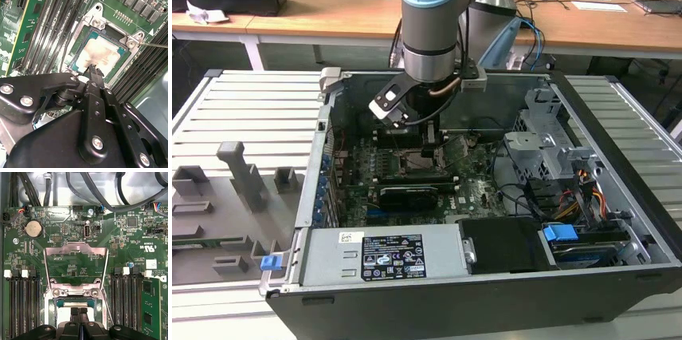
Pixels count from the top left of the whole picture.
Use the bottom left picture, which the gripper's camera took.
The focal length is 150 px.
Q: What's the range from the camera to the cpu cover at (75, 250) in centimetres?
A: 18.6
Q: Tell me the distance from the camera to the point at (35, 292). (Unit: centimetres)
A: 17.9
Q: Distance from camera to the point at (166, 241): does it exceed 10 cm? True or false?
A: True
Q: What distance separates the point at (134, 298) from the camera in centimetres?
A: 18.6
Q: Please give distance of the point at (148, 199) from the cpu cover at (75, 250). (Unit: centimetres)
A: 10.6
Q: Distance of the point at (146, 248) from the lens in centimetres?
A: 19.3
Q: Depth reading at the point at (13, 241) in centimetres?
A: 18.0
